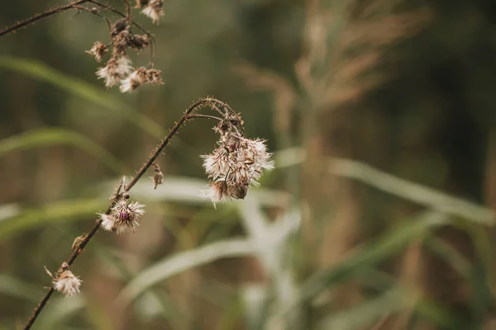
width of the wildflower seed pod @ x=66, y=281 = 14mm.
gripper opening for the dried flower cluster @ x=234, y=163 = 39mm.
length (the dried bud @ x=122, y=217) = 25mm.
